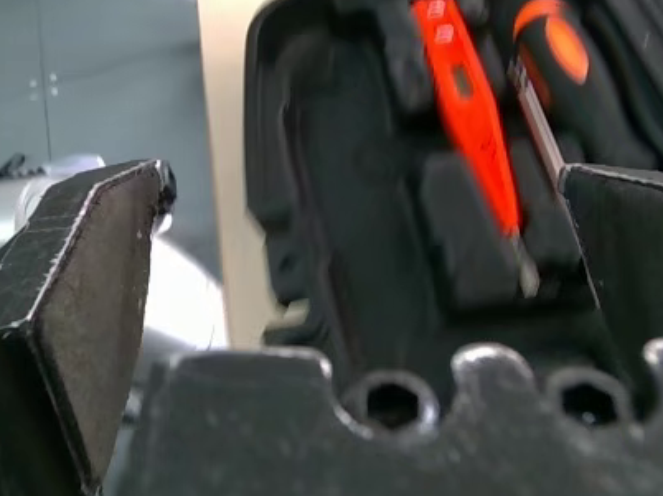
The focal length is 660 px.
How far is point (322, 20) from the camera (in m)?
0.263
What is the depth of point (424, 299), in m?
0.201
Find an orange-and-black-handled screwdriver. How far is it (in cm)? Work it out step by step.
Pixel: (469, 112)
Endpoints: (461, 151), (504, 135)
Size in pixels = √((504 − 461)² + (151 − 135)²) = 46 px
Actual size ≈ 1.5 cm
Depth = focal length × actual size / size in pixels = 660 × 1.5 / 46 = 21.5 cm
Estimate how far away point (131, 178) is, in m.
0.089
